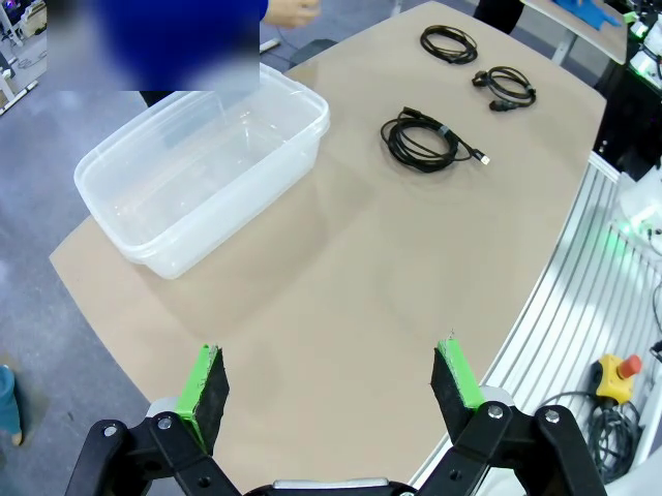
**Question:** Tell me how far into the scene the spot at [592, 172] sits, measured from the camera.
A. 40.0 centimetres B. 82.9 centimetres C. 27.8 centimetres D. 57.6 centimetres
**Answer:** B

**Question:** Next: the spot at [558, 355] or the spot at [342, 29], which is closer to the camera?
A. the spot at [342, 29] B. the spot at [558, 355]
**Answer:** B

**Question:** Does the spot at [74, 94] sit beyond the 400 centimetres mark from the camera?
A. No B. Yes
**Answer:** A

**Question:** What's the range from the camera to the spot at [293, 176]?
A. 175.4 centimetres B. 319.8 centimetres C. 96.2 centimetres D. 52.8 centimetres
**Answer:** D

